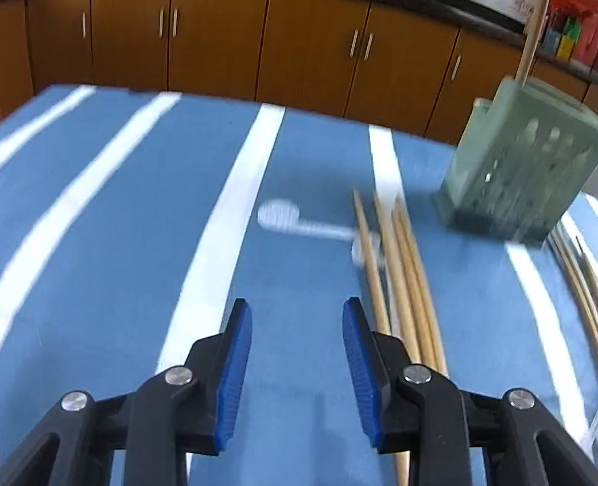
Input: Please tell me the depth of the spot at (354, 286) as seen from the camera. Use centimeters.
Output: 23.8 cm.
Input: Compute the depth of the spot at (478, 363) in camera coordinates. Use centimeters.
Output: 20.5 cm.
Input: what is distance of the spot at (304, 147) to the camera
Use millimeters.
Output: 355 mm.
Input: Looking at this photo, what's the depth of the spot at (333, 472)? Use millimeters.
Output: 148 mm.
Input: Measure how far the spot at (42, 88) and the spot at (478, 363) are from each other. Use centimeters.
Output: 195.0 cm.
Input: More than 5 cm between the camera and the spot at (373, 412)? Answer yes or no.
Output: Yes.
